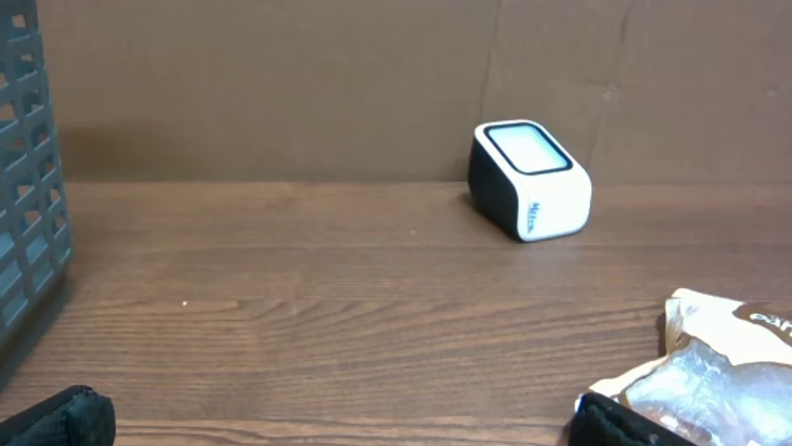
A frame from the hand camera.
The remaining forward travel before the fingers are even with the snack bag at 724,391 is one hundred thirty-four millimetres.
